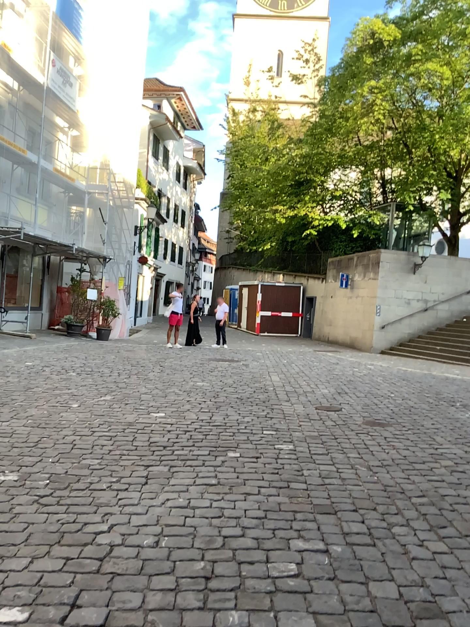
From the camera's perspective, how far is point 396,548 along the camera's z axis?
9.14 ft

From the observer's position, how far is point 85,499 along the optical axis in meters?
3.24

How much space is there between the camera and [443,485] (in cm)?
385

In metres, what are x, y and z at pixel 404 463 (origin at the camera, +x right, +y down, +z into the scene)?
(1.41, 1.30, 4.34)

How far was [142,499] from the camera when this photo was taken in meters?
3.28

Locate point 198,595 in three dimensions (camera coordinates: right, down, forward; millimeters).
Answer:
(-154, 1244, 2248)

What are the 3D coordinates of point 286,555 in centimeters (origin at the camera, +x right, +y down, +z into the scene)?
(26, 126, 263)

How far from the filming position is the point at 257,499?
3369 millimetres

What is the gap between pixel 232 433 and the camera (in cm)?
497

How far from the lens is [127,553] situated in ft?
8.46

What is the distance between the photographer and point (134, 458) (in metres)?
4.14

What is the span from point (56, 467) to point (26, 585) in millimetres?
1594

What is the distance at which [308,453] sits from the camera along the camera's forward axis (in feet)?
14.7

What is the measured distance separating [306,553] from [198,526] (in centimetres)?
62
